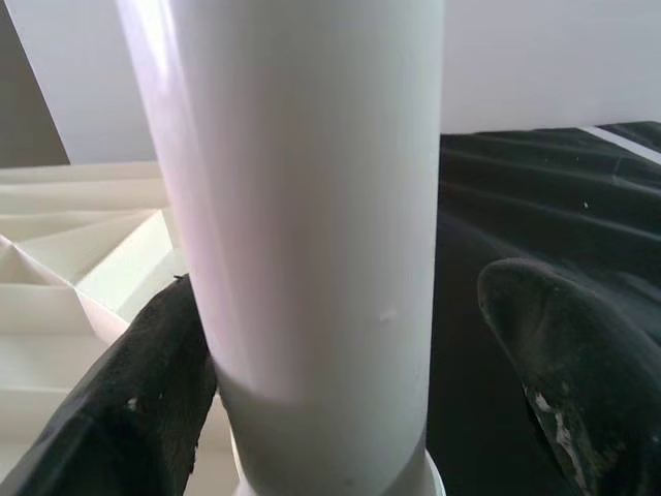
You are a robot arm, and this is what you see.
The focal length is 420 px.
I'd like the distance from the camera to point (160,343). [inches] 2.6 inches
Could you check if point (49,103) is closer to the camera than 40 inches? Yep
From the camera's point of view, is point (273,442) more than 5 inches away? Nope
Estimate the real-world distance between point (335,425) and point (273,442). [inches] 0.4 inches
